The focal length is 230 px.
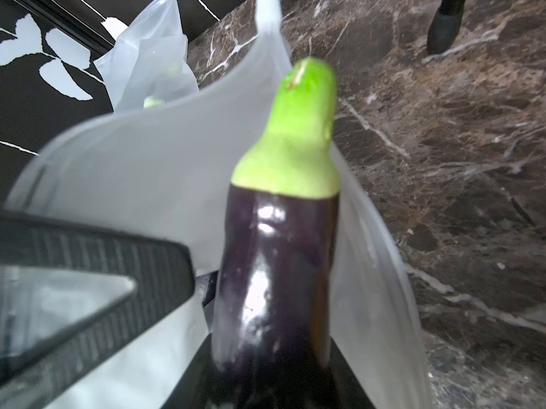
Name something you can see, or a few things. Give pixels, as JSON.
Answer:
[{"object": "bright green cap", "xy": [293, 158]}]

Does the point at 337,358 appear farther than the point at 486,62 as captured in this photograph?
No

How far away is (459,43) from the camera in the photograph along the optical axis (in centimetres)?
17.1

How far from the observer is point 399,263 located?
0.512 feet

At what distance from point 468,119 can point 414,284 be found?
0.11 m

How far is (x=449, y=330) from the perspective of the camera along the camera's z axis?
0.14 m

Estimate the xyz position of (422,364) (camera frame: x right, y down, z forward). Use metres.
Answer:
(0.089, 0.089, 0.137)

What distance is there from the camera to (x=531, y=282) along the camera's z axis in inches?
4.81

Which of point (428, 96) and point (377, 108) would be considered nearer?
point (428, 96)

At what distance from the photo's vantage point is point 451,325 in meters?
0.14

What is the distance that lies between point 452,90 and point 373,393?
0.640 ft

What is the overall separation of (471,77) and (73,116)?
678 mm

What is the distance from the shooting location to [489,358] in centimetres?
12.3

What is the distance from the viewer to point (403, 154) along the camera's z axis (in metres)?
0.17

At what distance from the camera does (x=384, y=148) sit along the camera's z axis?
183mm

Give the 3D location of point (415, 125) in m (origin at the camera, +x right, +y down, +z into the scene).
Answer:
(0.106, -0.055, 0.175)

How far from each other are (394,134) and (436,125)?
26 mm

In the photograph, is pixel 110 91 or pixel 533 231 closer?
pixel 533 231
